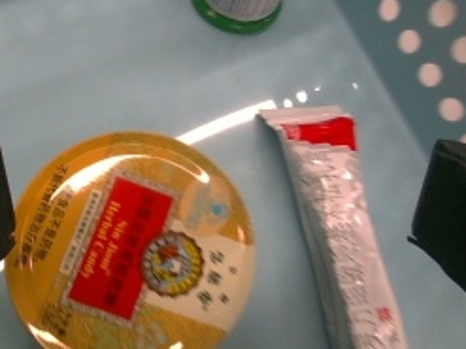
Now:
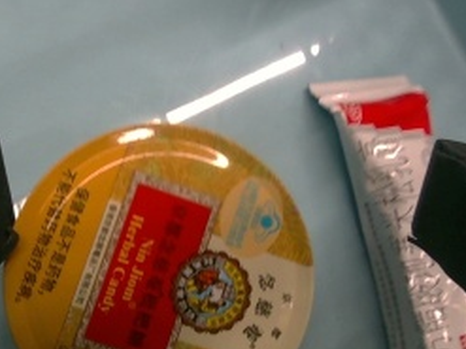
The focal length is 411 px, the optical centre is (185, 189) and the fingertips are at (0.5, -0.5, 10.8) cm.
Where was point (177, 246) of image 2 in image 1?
[146, 226]
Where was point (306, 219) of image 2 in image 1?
[249, 209]
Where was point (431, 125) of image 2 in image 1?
[355, 142]
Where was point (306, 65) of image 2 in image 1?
[260, 97]
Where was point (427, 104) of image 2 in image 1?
[353, 127]
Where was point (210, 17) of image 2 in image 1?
[180, 57]
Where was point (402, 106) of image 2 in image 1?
[332, 127]
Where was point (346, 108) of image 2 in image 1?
[287, 128]
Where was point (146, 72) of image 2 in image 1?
[126, 96]
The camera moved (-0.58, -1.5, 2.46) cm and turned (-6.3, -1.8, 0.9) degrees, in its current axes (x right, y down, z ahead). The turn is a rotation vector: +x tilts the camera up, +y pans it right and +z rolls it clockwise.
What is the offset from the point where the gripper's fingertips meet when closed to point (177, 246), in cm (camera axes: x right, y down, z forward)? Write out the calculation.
Match in image 1: (146, 226)
Lens distortion: small
With the camera's turn undone = (146, 226) rotated by (6.3, 1.8, -0.9) degrees = (159, 181)
Parallax in y = 181 - 246 = -65 px
Pixels from centre = 181 - 189 = -8 px
Depth = (focal length × move down - pixels from centre × move ahead) / parallax = (411 × (-1.5) - (-8) × 2.46) / (-65) = (-616.5 - (-19.68)) / (-65) = -596.82 / (-65) = 9.2 cm
Right of the camera = (x - centre x) × depth / focal length = (177 - 185) × 9.2 / 411 = -0.2 cm
Down from the camera = (y - centre y) × depth / focal length = (246 - 189) × 9.2 / 411 = 1.3 cm
Offset = (right, down, depth) - fingertips = (-0.2, 1.3, 9.2) - (0.5, -0.5, 10.8) = (-0.7, 1.8, -1.6) cm
If I closed now, would that point be between the fingertips? maybe
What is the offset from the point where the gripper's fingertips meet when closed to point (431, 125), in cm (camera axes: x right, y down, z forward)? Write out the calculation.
Match in image 1: (355, 142)
Lens distortion: small
With the camera's turn undone = (355, 142) rotated by (6.3, 1.8, -0.9) degrees = (373, 92)
Parallax in x = 373 - 431 = -58 px
Pixels from centre = 373 - 185 = 188 px
Depth = (focal length × move right - pixels from centre × move ahead) / parallax = (411 × (-0.58) - 188 × 2.46) / (-58) = (-238.38 - 462.48) / (-58) = -700.86 / (-58) = 12.1 cm
Right of the camera = (x - centre x) × depth / focal length = (431 - 185) × 12.1 / 411 = 7.2 cm
Down from the camera = (y - centre y) × depth / focal length = (125 - 189) × 12.1 / 411 = -1.9 cm
Offset = (right, down, depth) - fingertips = (7.2, -1.9, 12.1) - (0.5, -0.5, 10.8) = (6.7, -1.4, 1.3) cm
If I closed now, would that point be between the fingertips? no
